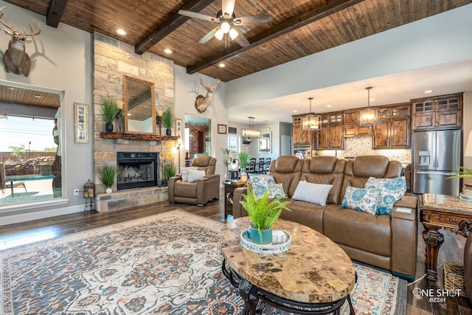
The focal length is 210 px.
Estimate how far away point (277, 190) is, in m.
3.316
